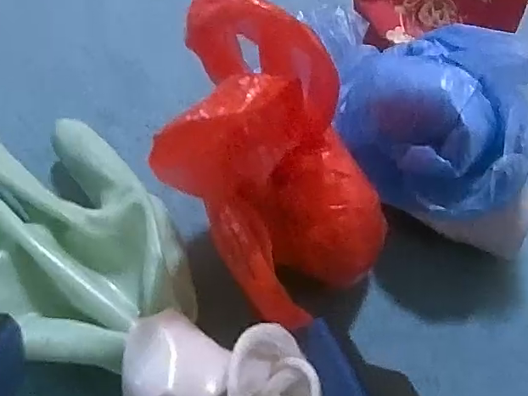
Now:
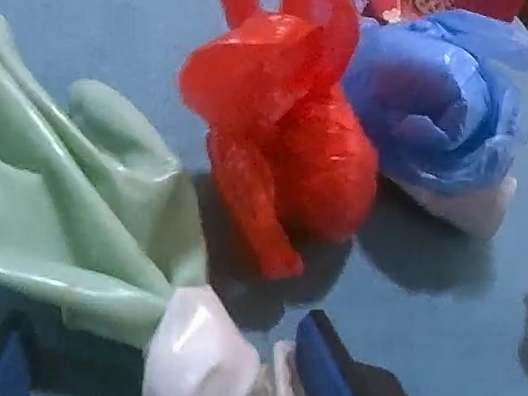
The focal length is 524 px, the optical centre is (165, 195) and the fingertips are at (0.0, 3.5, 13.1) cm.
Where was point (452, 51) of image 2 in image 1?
[448, 73]
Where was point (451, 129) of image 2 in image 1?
[454, 157]
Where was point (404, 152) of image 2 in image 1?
[411, 185]
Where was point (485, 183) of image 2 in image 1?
[499, 206]
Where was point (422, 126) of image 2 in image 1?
[425, 157]
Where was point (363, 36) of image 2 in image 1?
[353, 74]
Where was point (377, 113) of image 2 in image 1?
[380, 148]
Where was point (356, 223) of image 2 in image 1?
[365, 267]
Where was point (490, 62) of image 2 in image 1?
[491, 77]
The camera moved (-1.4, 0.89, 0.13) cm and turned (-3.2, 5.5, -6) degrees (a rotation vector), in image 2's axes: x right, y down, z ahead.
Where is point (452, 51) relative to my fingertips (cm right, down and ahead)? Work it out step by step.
Match in image 1: (448, 73)
Lens distortion: too large to triangulate
Depth ≈ 13.6 cm
Right of the camera ≈ 8.6 cm
Down from the camera ≈ -4.3 cm
Offset = (right, down, depth) - fingertips = (8.6, -4.3, 13.6) - (0.0, 3.5, 13.1) = (8.6, -7.8, 0.5) cm
If I closed now, would that point be between the fingertips? no
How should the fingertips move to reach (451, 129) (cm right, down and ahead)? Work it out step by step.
Match in image 1: (454, 157)
Lens distortion: large, but it mostly cancels out here
Without the rotation = (454, 157) rotated by (3.2, -5.5, 6) degrees = (396, 157)
Shift in x = 396 - 451 = -55 px
Pixels from centre = 396 - 165 = 231 px
Depth = (focal length · move right - pixels from centre · move ahead) / shift = (524 · (-1.4) - 231 · 0.13) / (-55) = (-733.6 - 30.03) / (-55) = -763.63 / (-55) = 13.9 cm
Right of the camera ≈ 8.6 cm
Down from the camera ≈ -2.0 cm
Offset = (right, down, depth) - fingertips = (8.6, -2.0, 13.9) - (0.0, 3.5, 13.1) = (8.6, -5.5, 0.8) cm
If I closed now, would that point be between the fingertips? no
